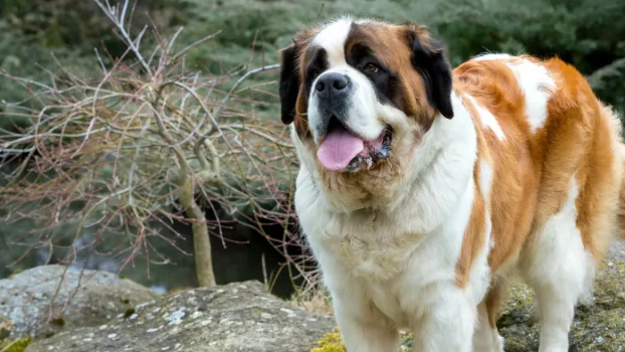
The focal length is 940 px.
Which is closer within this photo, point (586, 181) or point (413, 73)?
point (413, 73)

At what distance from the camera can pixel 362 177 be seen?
3.19 meters

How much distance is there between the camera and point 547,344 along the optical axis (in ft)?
13.5

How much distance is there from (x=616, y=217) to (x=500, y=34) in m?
7.81

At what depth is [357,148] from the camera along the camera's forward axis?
10.2 feet

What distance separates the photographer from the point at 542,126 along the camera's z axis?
419cm

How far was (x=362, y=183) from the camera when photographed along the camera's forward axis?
3203mm

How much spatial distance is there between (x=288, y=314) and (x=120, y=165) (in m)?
2.08

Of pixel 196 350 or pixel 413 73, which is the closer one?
pixel 413 73

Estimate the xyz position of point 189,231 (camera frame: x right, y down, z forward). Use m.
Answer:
(-1.99, 0.91, 15.31)

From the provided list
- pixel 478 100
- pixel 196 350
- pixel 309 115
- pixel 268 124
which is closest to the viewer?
pixel 309 115

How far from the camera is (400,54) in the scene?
326 centimetres

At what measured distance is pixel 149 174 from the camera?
7013 millimetres

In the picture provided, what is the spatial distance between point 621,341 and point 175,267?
29.1ft

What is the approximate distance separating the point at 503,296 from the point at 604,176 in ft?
2.44

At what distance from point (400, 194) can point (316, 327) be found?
259 cm

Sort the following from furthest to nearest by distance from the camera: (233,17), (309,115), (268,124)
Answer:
(233,17) > (268,124) > (309,115)

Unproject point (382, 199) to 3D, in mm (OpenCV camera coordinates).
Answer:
(242, 82, 3243)

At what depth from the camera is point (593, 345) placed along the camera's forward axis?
181 inches

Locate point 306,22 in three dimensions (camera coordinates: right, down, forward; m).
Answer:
(-0.07, -2.22, 13.76)

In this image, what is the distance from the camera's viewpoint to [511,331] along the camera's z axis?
4890mm

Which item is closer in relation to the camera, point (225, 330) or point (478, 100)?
point (478, 100)

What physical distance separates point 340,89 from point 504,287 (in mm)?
1732
